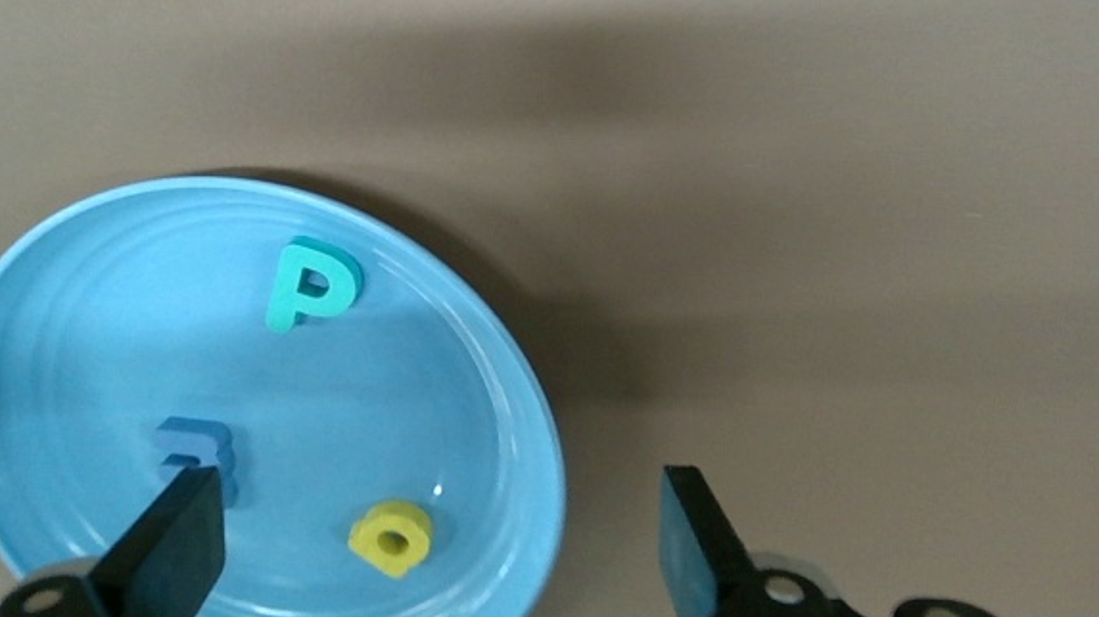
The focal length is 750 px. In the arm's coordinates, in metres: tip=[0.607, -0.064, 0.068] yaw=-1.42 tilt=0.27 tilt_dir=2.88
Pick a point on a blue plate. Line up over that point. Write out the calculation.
Blue plate: pixel (85, 290)
Where the gripper would land: (478, 344)
Error right in the image ≈ -0.126 m
Error up in the image ≈ 0.011 m
Image right, in the arm's axes = (cos(yaw), sin(yaw)) = (cos(-1.42), sin(-1.42)) = (0.150, -0.989)
Image up, in the arm's axes = (-sin(yaw), cos(yaw)) = (0.989, 0.150)
Move = error right * image right + error up * image up = -0.126 * (0.150, -0.989) + 0.011 * (0.989, 0.150) = (-0.008, 0.126) m
Goal = tip + move = (0.607, -0.064) + (-0.008, 0.126) = (0.599, 0.062) m
Distance to move = sqrt((-0.008)^2 + 0.126^2) = 0.126 m
Lined up already (within 0.02 m)? 0.126 >= 0.02, so no
